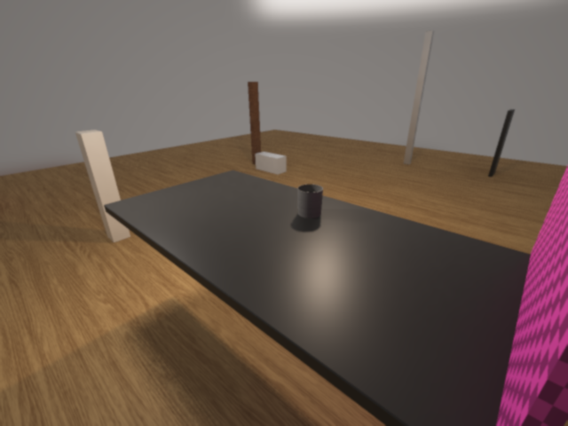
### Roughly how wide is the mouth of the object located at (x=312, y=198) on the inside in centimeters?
8

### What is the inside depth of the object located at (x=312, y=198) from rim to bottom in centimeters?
8

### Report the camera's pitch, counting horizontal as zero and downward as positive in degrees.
25

